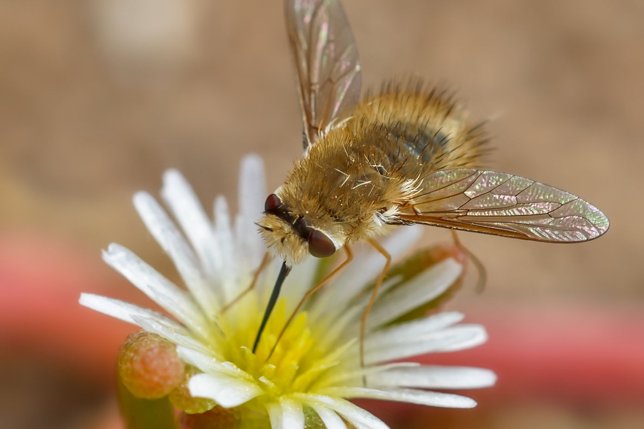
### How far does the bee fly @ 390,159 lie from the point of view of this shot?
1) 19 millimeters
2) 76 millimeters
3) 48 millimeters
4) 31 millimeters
3

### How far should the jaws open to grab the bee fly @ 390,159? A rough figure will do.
13 millimeters

